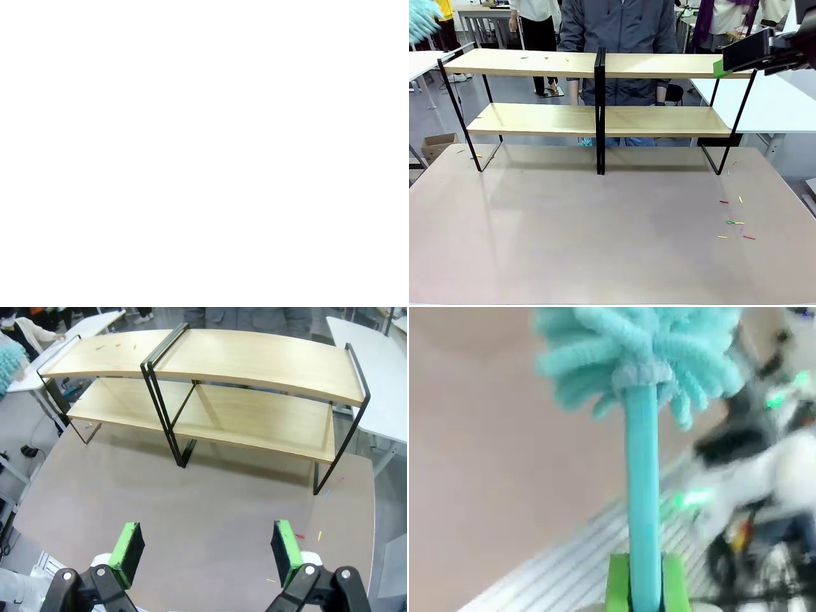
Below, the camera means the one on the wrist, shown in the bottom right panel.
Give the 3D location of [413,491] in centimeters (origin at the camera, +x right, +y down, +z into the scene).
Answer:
(-25.3, 3.9, 46.7)

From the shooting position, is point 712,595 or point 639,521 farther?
point 712,595

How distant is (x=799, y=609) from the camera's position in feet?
4.238

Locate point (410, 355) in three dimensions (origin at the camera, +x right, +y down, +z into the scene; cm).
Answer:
(-28.9, -15.0, 51.1)

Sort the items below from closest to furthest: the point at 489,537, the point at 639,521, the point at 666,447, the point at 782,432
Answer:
the point at 639,521 < the point at 489,537 < the point at 666,447 < the point at 782,432

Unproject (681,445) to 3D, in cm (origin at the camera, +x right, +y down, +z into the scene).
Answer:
(16.6, -3.4, 95.9)

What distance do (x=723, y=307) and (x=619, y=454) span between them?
2.144ft

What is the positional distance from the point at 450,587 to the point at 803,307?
2.313m

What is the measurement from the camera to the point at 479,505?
0.533 metres

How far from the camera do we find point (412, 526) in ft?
1.486

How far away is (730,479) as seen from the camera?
106.4 centimetres

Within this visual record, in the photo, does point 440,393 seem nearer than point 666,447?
Yes

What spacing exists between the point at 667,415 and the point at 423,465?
60.1 cm

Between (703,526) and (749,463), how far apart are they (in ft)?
0.758

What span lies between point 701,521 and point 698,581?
0.571 ft

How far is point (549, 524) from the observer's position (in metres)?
0.610

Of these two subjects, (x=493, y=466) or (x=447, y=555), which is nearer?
(x=447, y=555)

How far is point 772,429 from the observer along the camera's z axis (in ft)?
6.887

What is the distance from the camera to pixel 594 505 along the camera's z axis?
68.8 cm

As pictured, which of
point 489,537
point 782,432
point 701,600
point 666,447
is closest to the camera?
point 489,537

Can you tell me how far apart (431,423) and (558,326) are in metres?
0.449

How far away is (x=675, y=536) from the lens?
1.079m

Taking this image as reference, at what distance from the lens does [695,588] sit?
1077 mm
